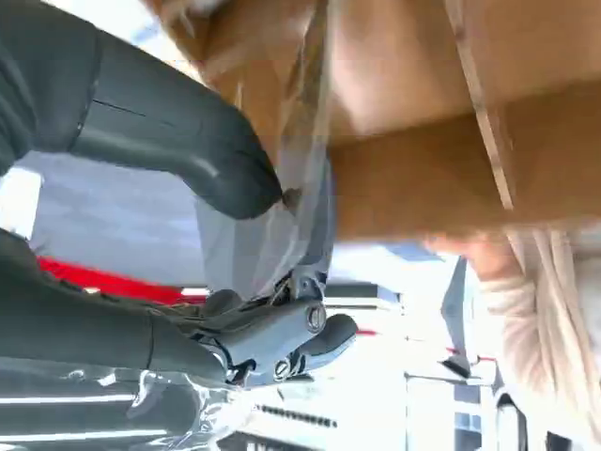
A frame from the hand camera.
(1) How much distance separates the camera from point (449, 172) (mm)? Digits only.
Solution: 205
(2) whats closer to the camera point (545, 110) or point (219, 59)
Solution: point (219, 59)
(3) How far apart are point (545, 110) and point (219, 59) in real space, point to point (mm)? Digits only.
Solution: 148
(4) Straight-line distance, point (449, 172) to point (398, 189) (mm)? Digits only.
Solution: 26
(5) Is the distance from the camera to point (590, 76) greater than the distance to point (385, 172)? Write 1 for yes and 0 for no.
Solution: 0
(6) Which one is closer up, point (398, 189) or point (520, 182)?
Solution: point (520, 182)
(7) Checking: how far is point (520, 182) from point (385, 172) (mm)? Digits only.
Solution: 64
